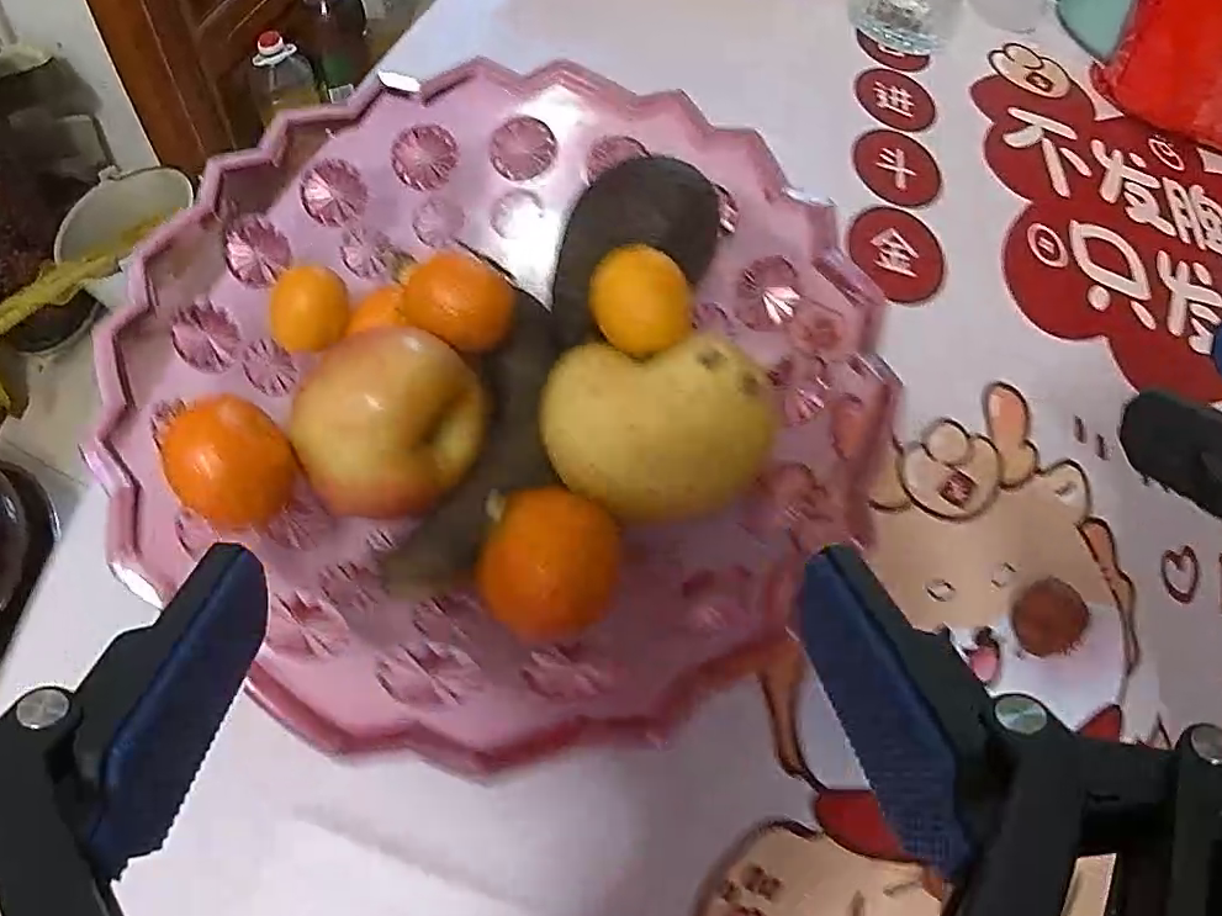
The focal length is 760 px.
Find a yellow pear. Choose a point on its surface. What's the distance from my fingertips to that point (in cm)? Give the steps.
Where the fingertips would meet: at (521, 551), depth ≈ 13.1 cm
Yellow pear: at (661, 438), depth ≈ 20.9 cm
Forward = object depth − fingertip depth = 20.9 − 13.1 = 7.8 cm
Right of the fingertips ≈ 3.9 cm
Down from the fingertips ≈ -1.1 cm
Total distance = √(forward² + right² + down²) = √(7.8² + 3.9² + (-1.1)²) = 8.8 cm
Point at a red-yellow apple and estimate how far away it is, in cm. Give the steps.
Location: (387, 427)
Edge pixels: (309, 480), (467, 364)
Size in the image = √((467 − 309)² + (480 − 364)²) = 196 px
True size ≈ 6.3 cm
Distance from the camera = focal length × true size ÷ size in the image = 760 × 6.3 ÷ 196 = 24.4 cm
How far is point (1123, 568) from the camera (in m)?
0.246
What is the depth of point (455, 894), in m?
0.203
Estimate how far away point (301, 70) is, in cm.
132.8
